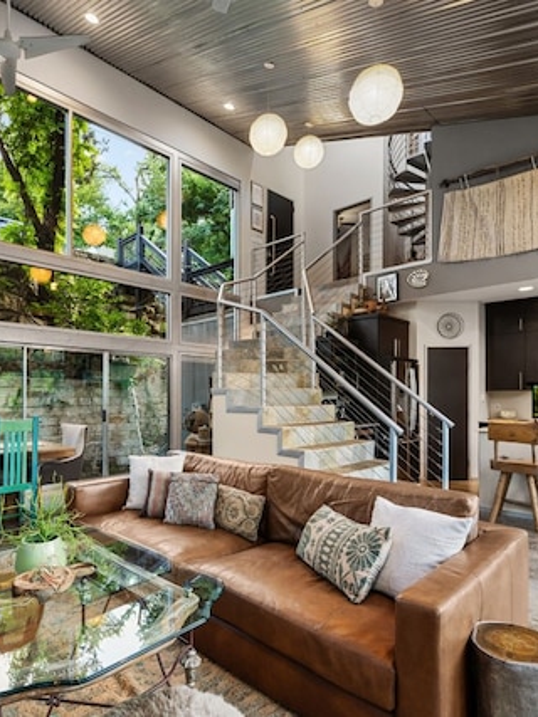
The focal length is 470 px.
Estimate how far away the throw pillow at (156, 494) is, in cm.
320.5
